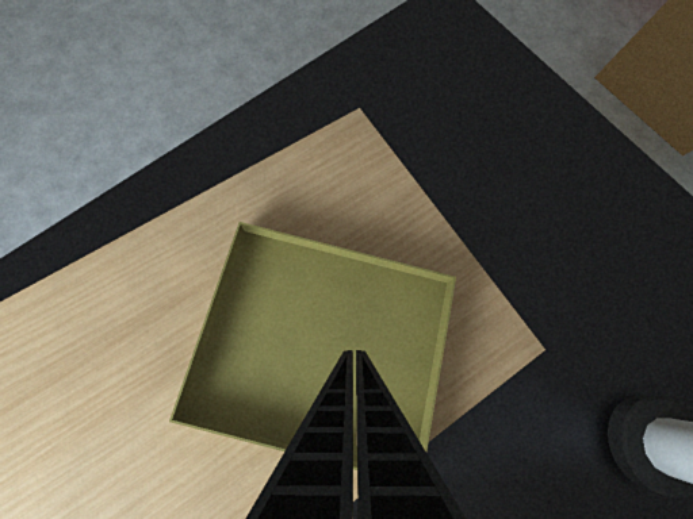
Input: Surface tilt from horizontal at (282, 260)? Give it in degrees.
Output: 0
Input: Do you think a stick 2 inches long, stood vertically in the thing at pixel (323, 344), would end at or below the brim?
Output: No
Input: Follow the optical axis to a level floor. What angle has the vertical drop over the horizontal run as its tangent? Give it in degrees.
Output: 74
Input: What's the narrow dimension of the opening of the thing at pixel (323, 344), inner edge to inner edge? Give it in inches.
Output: 8
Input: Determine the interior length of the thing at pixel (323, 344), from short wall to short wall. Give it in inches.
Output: 9
